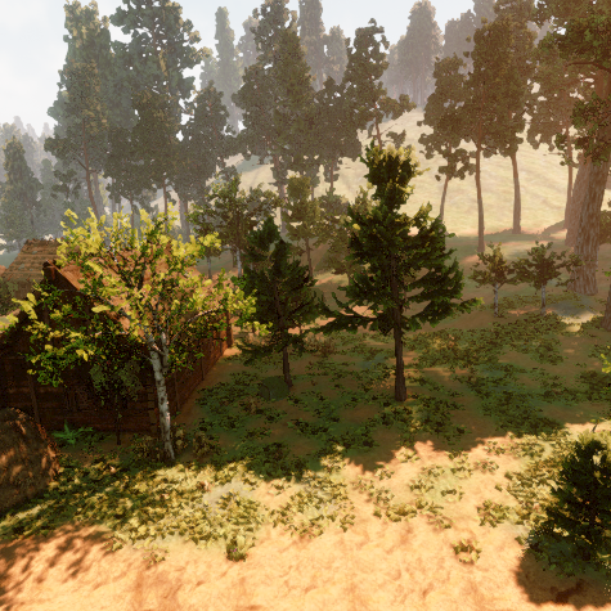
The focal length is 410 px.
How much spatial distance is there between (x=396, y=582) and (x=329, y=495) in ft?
12.0

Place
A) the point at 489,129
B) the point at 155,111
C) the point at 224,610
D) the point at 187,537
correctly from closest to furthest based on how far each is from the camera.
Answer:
the point at 224,610 → the point at 187,537 → the point at 489,129 → the point at 155,111

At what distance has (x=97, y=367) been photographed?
1835cm

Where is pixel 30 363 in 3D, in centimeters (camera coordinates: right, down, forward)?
(-1279, 264, 1862)

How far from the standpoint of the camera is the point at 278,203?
46206 mm

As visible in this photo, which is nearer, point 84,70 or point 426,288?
point 426,288

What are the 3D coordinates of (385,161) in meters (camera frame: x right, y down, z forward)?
(3.22, -5.94, 16.70)

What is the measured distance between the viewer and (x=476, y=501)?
13.8 meters

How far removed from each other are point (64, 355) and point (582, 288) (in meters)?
36.3

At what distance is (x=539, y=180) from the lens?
75.9m

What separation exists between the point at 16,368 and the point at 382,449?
16.9 metres

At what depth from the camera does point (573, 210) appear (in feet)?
155

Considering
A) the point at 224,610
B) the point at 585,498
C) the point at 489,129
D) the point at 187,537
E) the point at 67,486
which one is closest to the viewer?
the point at 224,610

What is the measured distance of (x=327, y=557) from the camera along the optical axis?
12293mm

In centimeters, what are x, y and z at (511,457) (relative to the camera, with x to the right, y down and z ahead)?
(742, 545, 1570)

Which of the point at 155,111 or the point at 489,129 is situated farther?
the point at 155,111

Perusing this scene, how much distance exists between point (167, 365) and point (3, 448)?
6378 millimetres

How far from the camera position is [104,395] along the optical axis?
56.8ft

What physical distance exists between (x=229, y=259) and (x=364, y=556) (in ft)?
201

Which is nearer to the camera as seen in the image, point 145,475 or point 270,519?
point 270,519

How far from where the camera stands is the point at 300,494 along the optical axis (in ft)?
48.3

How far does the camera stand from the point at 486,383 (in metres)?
20.7

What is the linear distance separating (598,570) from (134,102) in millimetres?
80105
